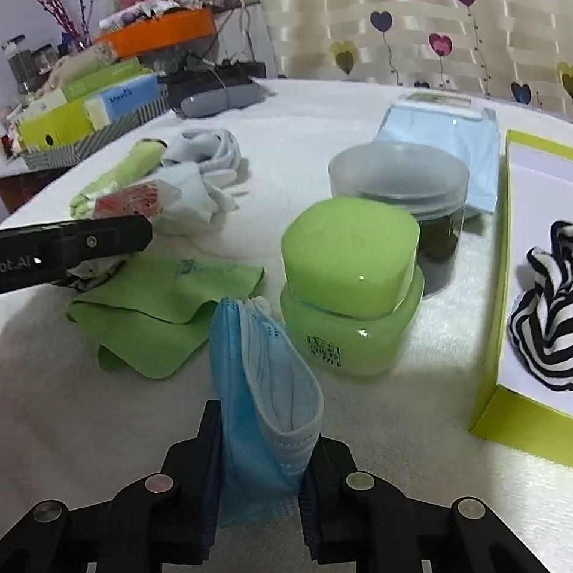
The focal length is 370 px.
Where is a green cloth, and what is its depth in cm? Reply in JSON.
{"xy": [148, 319], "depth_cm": 18.8}
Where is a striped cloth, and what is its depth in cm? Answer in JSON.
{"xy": [563, 324], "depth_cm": 10.4}
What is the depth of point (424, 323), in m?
0.161
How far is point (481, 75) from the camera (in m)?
0.506
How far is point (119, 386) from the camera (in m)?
0.172
